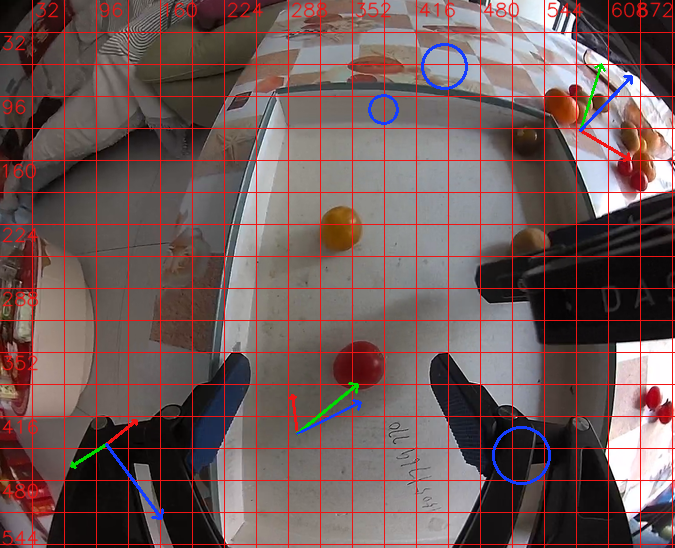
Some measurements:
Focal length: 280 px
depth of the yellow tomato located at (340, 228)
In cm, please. 13.6cm.
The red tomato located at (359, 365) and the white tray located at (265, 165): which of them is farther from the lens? The white tray.
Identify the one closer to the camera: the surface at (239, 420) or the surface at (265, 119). The surface at (239, 420).
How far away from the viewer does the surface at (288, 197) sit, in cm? 16.8cm.
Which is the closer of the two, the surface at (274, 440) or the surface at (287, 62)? The surface at (274, 440).
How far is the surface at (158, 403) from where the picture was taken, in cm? 14.1cm.
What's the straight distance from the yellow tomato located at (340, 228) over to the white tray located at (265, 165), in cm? 6.7cm.
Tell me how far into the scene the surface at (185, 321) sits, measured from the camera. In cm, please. 15.5cm.
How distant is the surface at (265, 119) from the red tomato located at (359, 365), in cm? 15.3cm.
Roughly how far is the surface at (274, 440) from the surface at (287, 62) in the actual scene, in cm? 33.1cm.
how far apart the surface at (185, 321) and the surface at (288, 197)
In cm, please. 10.3cm.
